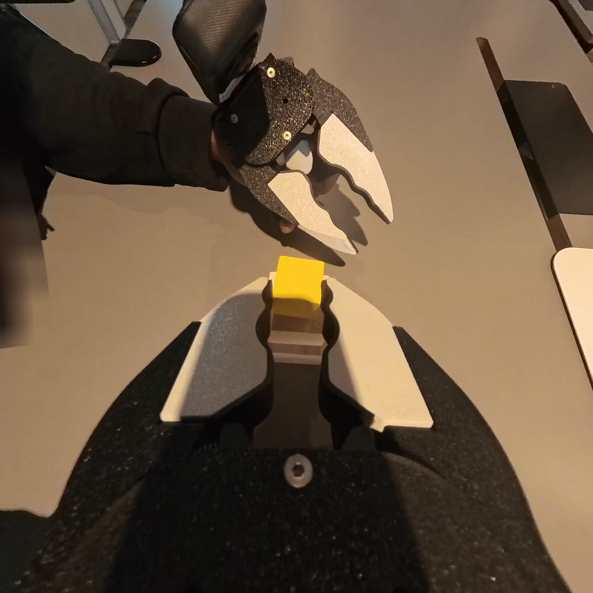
### how far away is the point at [540, 76] from the camera in this shot
Report lengths in centimetres.
39.2

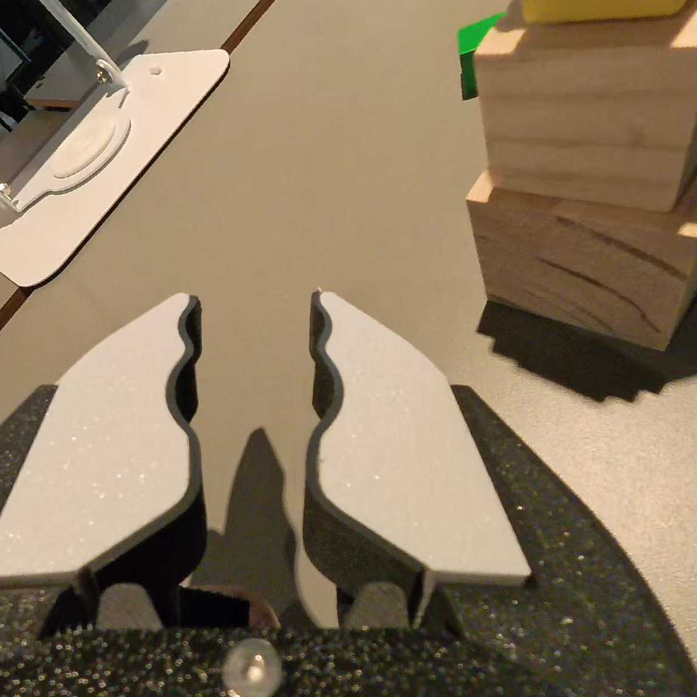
### how far away is the point at [467, 353] from the camera in this shot
Report lengths in centimetres.
17.2

